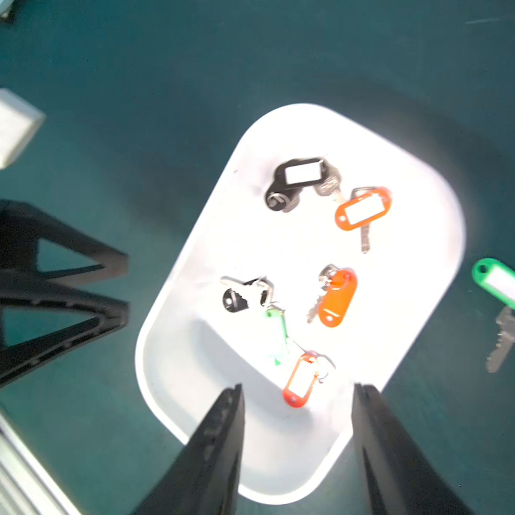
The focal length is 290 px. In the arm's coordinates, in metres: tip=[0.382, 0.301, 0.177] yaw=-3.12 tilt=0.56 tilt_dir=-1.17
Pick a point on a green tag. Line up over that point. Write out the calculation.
Green tag: at (511, 288)
Going straight down, the gripper lands at: (332, 323)
Gap right in the picture ≈ 0.136 m
Gap up in the picture ≈ 0.032 m
Picture right, in the arm's axes = (cos(yaw), sin(yaw)) = (cos(-3.12), sin(-3.12)) = (-1.000, -0.022)
Picture up, in the arm's axes = (-sin(yaw), cos(yaw)) = (0.022, -1.000)
Move = gap right * picture right + gap up * picture up = 0.136 * (-1.000, -0.022) + 0.032 * (0.022, -1.000) = (-0.135, -0.035) m
New position = tip + move = (0.382, 0.301) + (-0.135, -0.035) = (0.247, 0.266) m
Length of the move = sqrt((-0.135)^2 + (-0.035)^2) = 0.139 m
Lined up before the move (within 0.02 m)? 0.139 >= 0.02, so no
